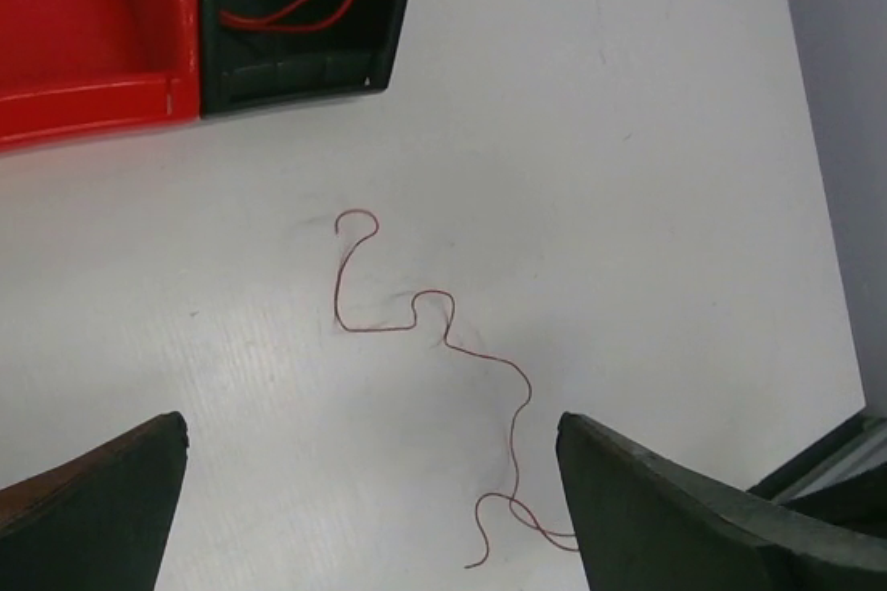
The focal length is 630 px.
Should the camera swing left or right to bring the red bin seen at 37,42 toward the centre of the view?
Left.
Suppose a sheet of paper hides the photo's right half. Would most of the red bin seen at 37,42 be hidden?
No.
